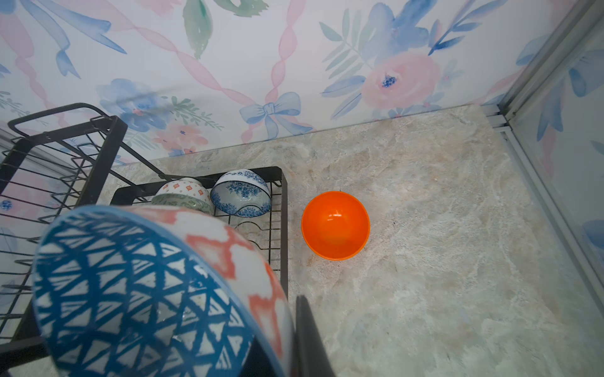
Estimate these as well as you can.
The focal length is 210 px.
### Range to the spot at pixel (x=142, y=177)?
Approximately 23.4 inches

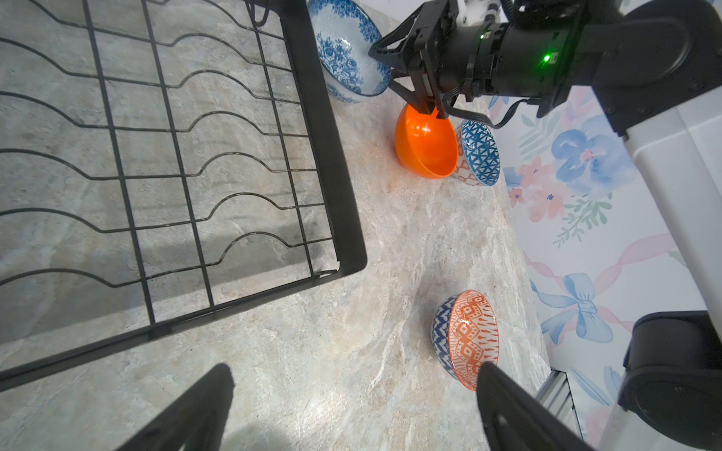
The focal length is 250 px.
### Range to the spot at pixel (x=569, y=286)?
Approximately 23.0 inches

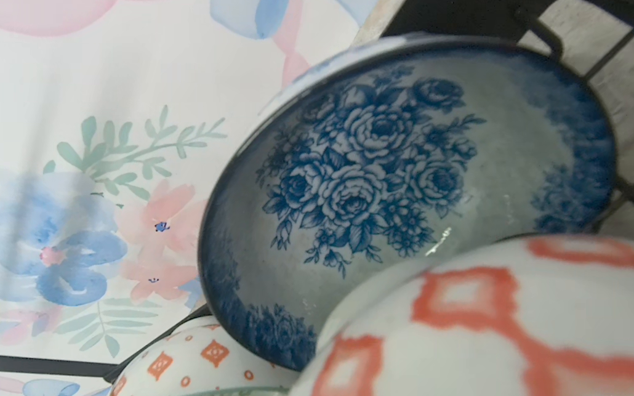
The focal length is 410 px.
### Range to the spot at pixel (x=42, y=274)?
Approximately 13.6 inches

